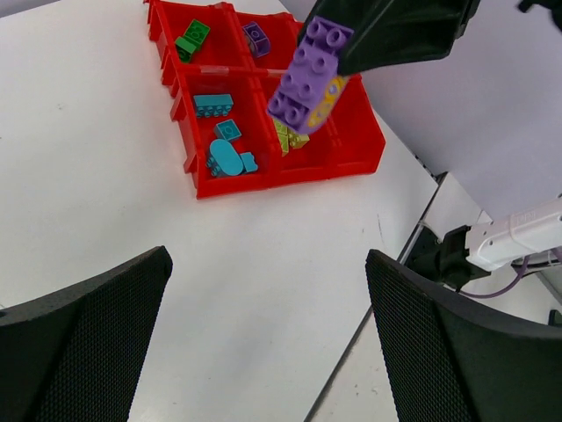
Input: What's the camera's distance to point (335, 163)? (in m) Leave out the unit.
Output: 0.595
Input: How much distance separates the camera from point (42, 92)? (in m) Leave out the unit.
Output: 0.460
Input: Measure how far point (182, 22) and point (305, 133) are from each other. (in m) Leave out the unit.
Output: 0.503
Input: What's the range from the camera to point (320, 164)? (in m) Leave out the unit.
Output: 0.605
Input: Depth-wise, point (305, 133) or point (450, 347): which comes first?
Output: point (450, 347)
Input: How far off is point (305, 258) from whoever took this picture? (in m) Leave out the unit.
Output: 0.570
